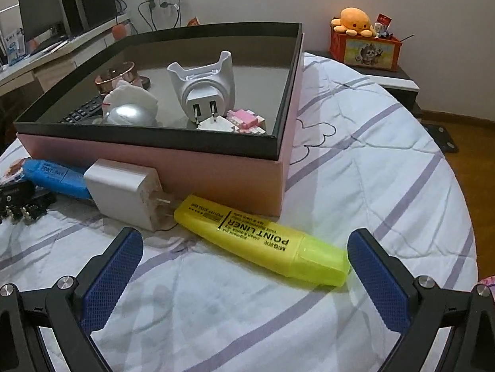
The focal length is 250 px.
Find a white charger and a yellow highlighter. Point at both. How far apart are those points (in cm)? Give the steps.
White charger: at (125, 192), depth: about 12.9 cm
Yellow highlighter: at (259, 239), depth: about 12.0 cm
Offset across the image: about 7.9 cm
Depth offset = 12.9 - 12.0 = 0.9 cm
Distance = sqrt(offset across the image^2 + depth offset^2) = sqrt(7.9^2 + 0.9^2) = 8.0 cm
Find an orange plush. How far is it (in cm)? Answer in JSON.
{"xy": [353, 21], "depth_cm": 86.5}
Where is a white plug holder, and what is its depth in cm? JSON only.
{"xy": [202, 87], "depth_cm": 17.7}
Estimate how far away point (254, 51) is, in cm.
29.9
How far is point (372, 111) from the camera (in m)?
0.21
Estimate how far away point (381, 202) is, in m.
0.14
